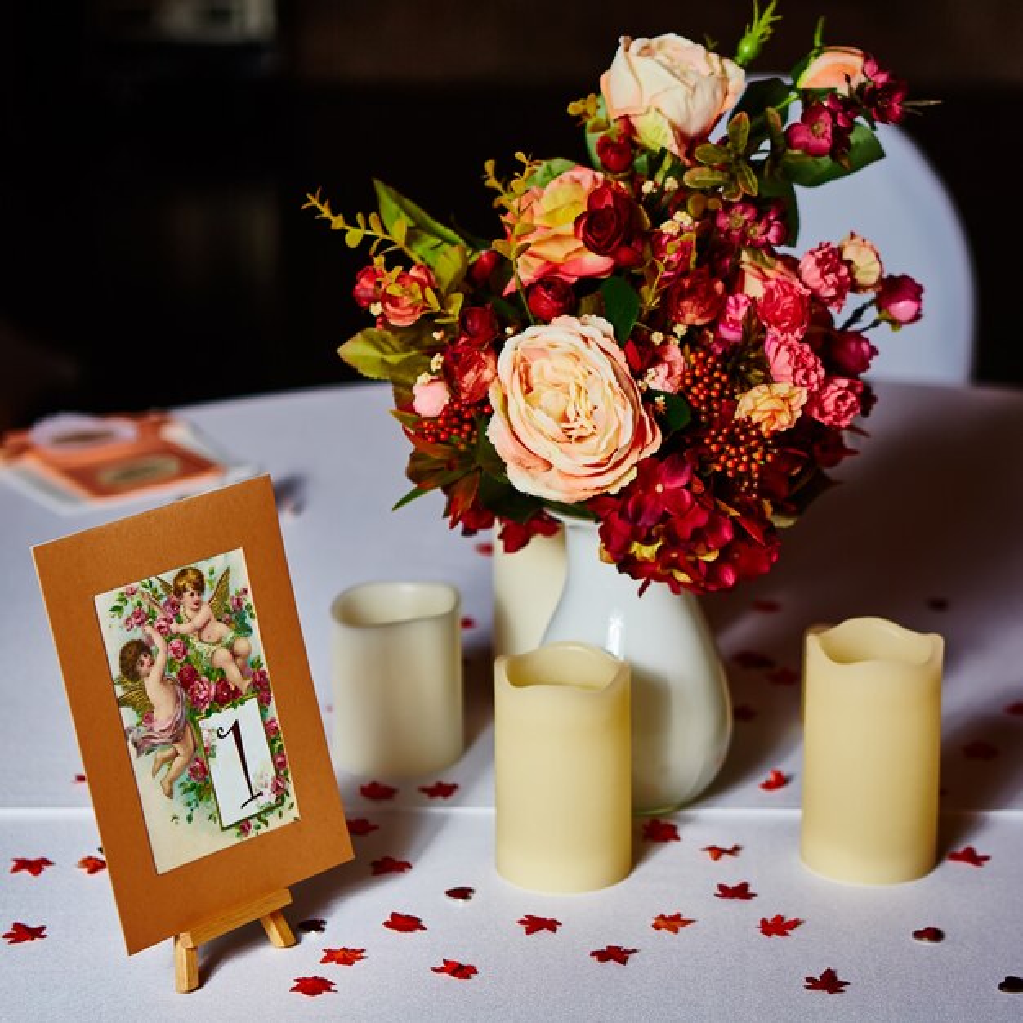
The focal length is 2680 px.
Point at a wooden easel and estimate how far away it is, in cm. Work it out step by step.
Pixel: (226, 925)
Edge pixels: (175, 964), (290, 901)
Size in pixels = √((290 - 175)² + (964 - 901)²) = 131 px
True size ≈ 5.7 cm
Distance from the camera = focal length × true size / size in pixels = 2680 × 5.7 / 131 = 116.6 cm
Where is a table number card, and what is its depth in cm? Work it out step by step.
Pixel: (193, 710)
Edge pixels: (164, 507), (226, 912)
Size in pixels = √((226 - 164)² + (912 - 507)²) = 410 px
True size ≈ 17.7 cm
Distance from the camera = focal length × true size / size in pixels = 2680 × 17.7 / 410 = 115.7 cm
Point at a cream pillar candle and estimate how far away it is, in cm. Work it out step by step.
Pixel: (870, 752)
Edge pixels: (870, 883), (873, 618)
Size in pixels = √((873 - 870)² + (883 - 618)²) = 265 px
True size ≈ 12.2 cm
Distance from the camera = focal length × true size / size in pixels = 2680 × 12.2 / 265 = 123.4 cm
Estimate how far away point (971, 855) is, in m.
1.268
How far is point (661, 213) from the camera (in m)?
1.222
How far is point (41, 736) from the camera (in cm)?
139.2
